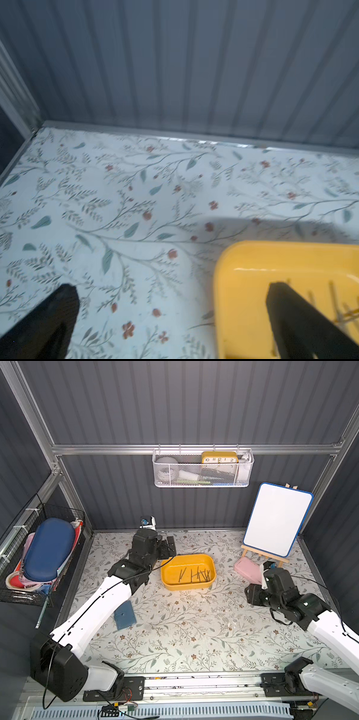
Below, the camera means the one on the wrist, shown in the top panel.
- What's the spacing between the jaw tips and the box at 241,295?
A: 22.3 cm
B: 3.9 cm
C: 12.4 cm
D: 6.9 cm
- A
